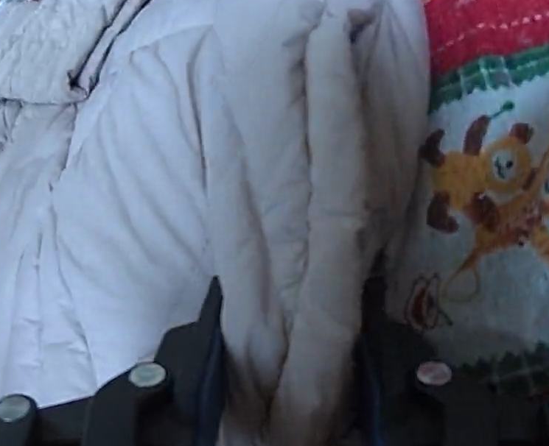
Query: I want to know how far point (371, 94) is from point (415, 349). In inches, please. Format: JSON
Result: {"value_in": 2.4}
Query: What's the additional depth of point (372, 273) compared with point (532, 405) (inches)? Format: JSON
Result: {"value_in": 1.4}
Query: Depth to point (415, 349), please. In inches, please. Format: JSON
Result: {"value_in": 3.4}
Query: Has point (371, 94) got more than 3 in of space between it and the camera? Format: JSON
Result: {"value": true}
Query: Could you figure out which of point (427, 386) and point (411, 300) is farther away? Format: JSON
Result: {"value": "point (411, 300)"}
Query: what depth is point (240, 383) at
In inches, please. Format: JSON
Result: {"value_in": 3.8}
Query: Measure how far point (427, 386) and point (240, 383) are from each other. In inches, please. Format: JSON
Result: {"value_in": 1.7}
